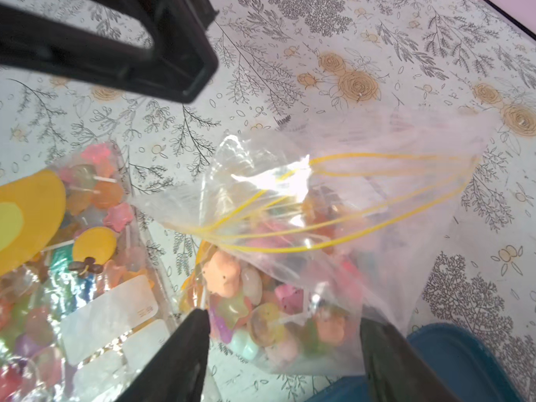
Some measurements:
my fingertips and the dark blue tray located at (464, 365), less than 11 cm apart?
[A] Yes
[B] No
[B]
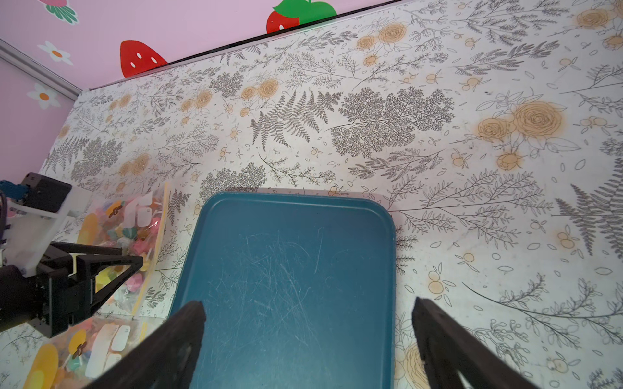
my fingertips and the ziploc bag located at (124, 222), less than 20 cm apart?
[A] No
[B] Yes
[A]
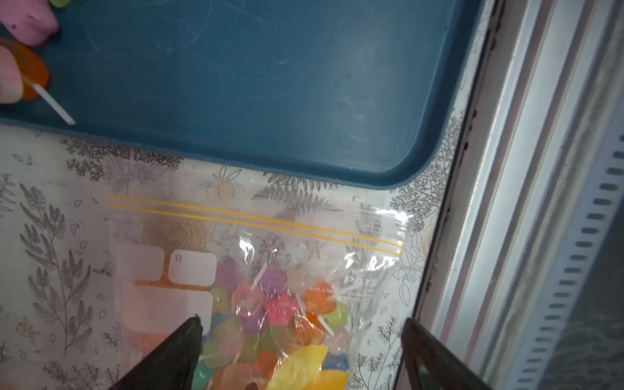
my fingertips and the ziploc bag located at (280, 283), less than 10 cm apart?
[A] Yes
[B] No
[A]
